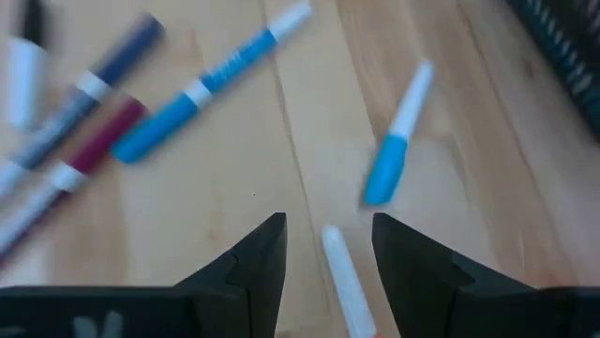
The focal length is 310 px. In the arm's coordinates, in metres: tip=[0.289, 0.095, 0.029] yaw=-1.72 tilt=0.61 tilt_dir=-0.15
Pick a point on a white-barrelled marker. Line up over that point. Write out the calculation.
White-barrelled marker: at (346, 276)
Spot straight below the gripper: (321, 229)
Offset right in the image ≈ 0.011 m
Offset up in the image ≈ -0.023 m
Image right, in the arm's axes = (cos(yaw), sin(yaw)) = (cos(-1.72), sin(-1.72)) = (-0.149, -0.989)
Image up, in the arm's axes = (-sin(yaw), cos(yaw)) = (0.989, -0.149)
Move = offset right * image right + offset up * image up = 0.011 * (-0.149, -0.989) + (-0.023) * (0.989, -0.149) = (-0.024, -0.007) m
New position = tip + move = (0.289, 0.095) + (-0.024, -0.007) = (0.265, 0.088) m
Length of the move = sqrt((-0.024)^2 + (-0.007)^2) = 0.025 m
Lined up before moving (within 0.02 m)? 0.025 >= 0.02, so no
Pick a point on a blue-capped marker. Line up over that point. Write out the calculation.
Blue-capped marker: at (393, 151)
Spot straight below the gripper: (321, 229)
Offset right in the image ≈ 0.036 m
Offset up in the image ≈ 0.037 m
Image right, in the arm's axes = (cos(yaw), sin(yaw)) = (cos(-1.72), sin(-1.72)) = (-0.149, -0.989)
Image up, in the arm's axes = (-sin(yaw), cos(yaw)) = (0.989, -0.149)
Move = offset right * image right + offset up * image up = 0.036 * (-0.149, -0.989) + 0.037 * (0.989, -0.149) = (0.031, -0.041) m
New position = tip + move = (0.289, 0.095) + (0.031, -0.041) = (0.320, 0.054) m
Length of the move = sqrt(0.031^2 + (-0.041)^2) = 0.051 m
Lined up before moving (within 0.02 m)? 0.051 >= 0.02, so no
